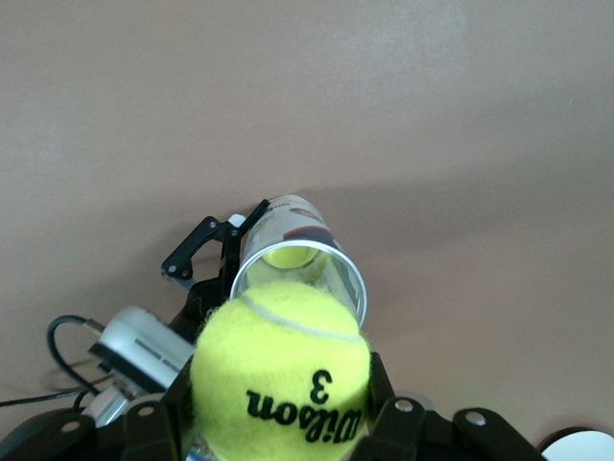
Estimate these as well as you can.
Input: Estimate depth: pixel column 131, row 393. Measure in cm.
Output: I'd say 22.2cm.
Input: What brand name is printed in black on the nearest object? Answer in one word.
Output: Wilson
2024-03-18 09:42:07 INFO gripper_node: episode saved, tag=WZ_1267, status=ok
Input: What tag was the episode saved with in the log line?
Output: The episode was saved with the tag WZ_1267.
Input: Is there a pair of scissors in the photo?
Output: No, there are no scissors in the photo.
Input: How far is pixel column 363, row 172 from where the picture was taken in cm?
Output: I'd say 39.8cm.
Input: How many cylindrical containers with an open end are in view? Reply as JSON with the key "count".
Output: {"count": 1}
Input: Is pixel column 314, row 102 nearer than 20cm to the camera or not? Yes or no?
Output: no
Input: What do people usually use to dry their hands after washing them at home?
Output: A towel
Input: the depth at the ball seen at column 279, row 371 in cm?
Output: Maybe 11.1cm.
